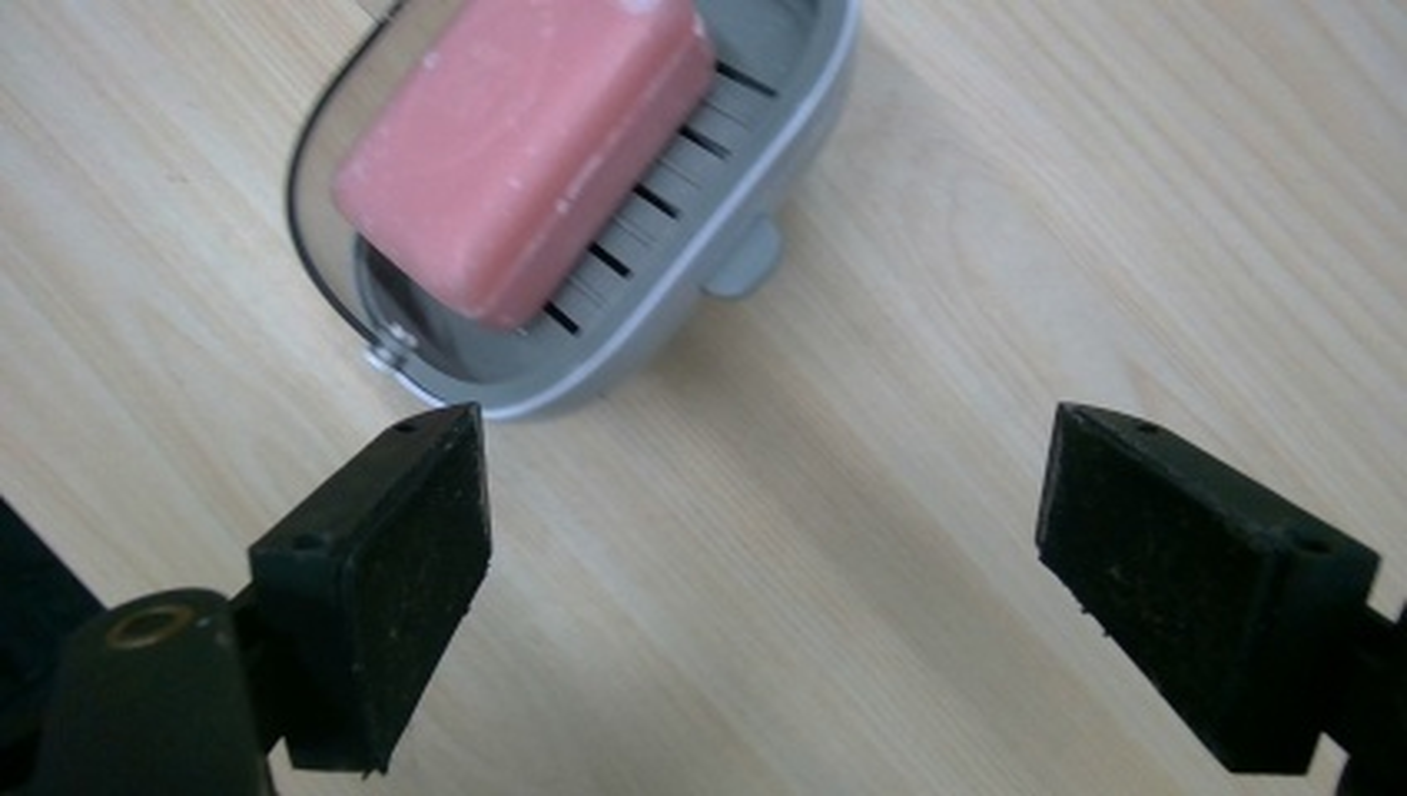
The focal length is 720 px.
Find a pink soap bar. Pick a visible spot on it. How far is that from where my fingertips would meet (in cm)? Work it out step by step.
Where the fingertips would meet: pixel (759, 439), depth: about 11.2 cm
Pink soap bar: pixel (522, 140), depth: about 14.1 cm
Ahead = object depth - fingertip depth = 14.1 - 11.2 = 2.9 cm
Right of the fingertips: about -4.4 cm
Down from the fingertips: about -5.7 cm
Distance = sqrt(ahead^2 + right^2 + down^2) = sqrt(2.9^2 + (-4.4)^2 + (-5.7)^2) = 7.8 cm
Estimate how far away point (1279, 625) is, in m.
0.07
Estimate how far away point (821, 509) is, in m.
0.20
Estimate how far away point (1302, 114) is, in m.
0.20
